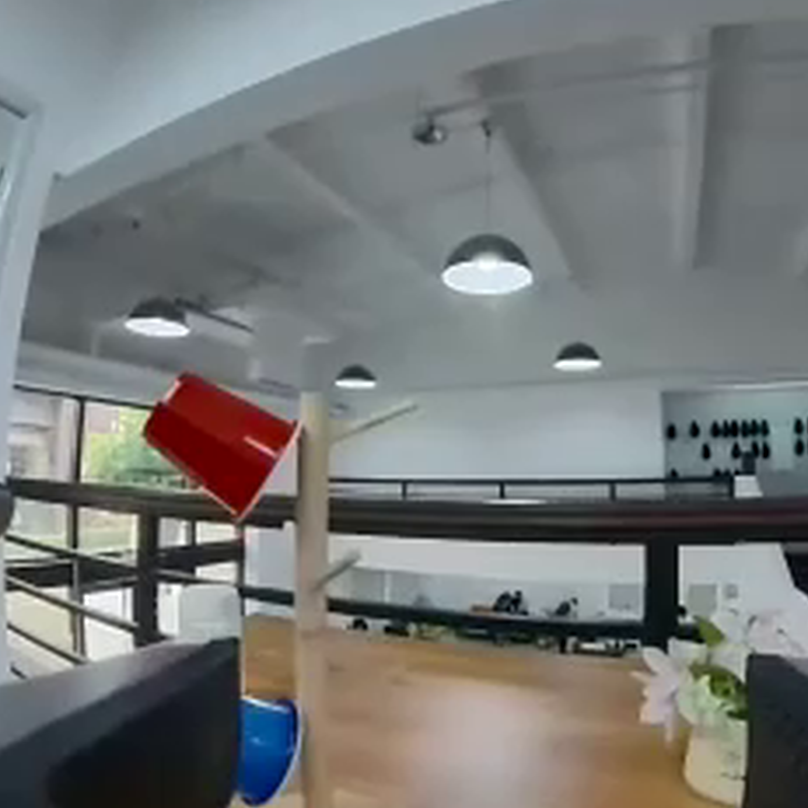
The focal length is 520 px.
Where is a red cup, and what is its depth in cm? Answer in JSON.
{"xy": [208, 428], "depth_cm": 27.5}
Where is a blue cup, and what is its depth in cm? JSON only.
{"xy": [267, 722], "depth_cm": 27.8}
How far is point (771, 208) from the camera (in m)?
4.746
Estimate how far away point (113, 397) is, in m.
4.689
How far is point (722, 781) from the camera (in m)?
0.354
